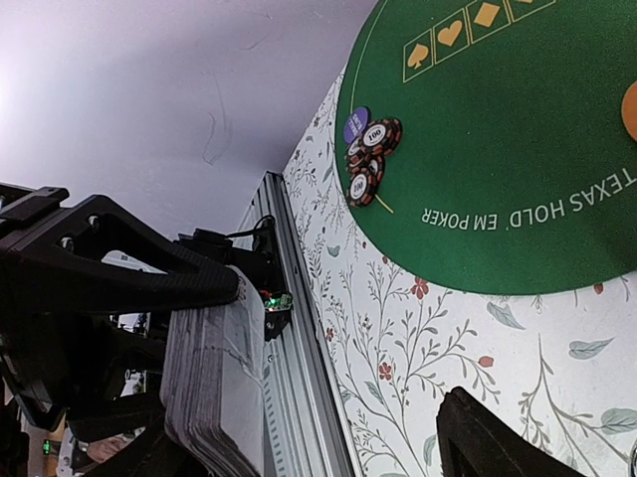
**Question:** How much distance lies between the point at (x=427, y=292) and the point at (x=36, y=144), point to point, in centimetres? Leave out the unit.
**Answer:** 67.6

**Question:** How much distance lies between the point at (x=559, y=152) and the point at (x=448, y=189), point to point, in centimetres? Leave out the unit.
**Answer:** 9.3

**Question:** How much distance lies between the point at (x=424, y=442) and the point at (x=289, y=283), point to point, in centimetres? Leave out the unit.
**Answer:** 27.7

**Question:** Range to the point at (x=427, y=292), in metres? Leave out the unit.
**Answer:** 0.245

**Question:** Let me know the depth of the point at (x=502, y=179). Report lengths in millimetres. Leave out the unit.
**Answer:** 204

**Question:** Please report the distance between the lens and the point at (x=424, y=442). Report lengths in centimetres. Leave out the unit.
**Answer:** 20.7

